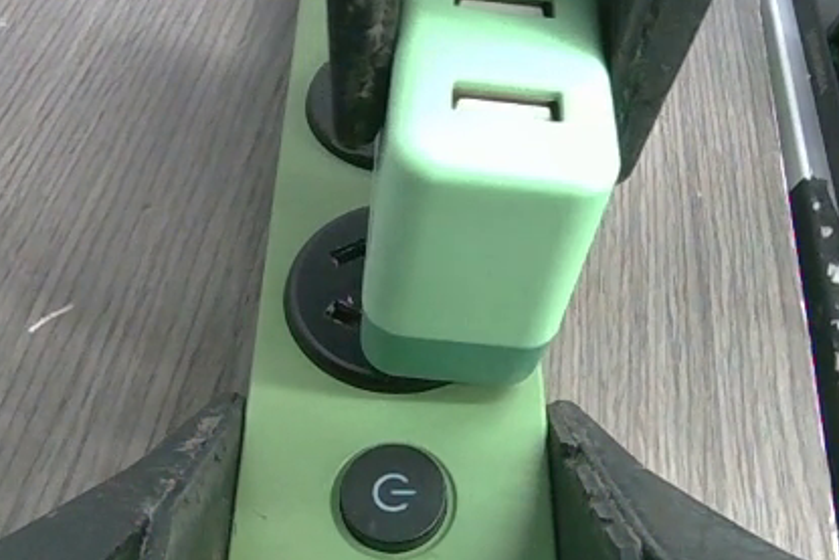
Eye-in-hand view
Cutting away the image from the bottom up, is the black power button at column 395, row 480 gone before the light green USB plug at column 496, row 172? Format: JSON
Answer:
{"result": "yes"}
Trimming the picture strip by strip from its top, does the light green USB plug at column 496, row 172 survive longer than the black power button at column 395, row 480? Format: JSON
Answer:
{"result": "no"}
